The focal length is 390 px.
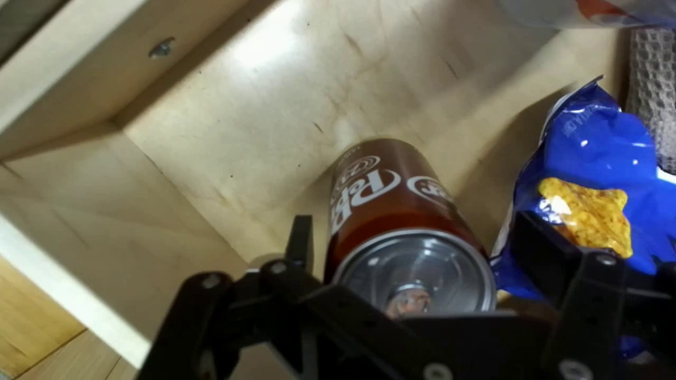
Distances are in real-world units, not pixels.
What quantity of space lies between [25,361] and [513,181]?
60.51 inches

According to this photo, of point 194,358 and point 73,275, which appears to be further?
point 73,275

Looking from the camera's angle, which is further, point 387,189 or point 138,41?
point 387,189

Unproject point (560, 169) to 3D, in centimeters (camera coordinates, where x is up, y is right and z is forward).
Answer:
(0.9, 9.6, 16.9)

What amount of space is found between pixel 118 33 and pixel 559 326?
0.136m

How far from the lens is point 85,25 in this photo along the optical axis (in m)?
0.104

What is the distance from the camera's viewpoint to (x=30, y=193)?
5.30 inches

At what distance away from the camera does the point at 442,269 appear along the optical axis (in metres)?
0.129

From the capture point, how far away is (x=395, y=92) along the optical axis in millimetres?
204

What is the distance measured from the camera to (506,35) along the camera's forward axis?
19.3 centimetres

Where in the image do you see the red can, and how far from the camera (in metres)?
(388,202), 0.141 metres

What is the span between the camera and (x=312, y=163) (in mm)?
220

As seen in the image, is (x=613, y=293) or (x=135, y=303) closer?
(x=613, y=293)

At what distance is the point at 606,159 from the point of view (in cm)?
16.7

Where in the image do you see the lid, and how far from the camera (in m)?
(417, 264), 0.128 m

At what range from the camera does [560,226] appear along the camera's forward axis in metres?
0.163

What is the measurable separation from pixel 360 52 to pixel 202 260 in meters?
0.135

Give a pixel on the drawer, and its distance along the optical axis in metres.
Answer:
(253, 132), 0.213 metres

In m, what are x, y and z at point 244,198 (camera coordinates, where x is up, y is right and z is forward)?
(-0.005, -0.056, 0.227)

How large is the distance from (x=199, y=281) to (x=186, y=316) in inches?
0.54
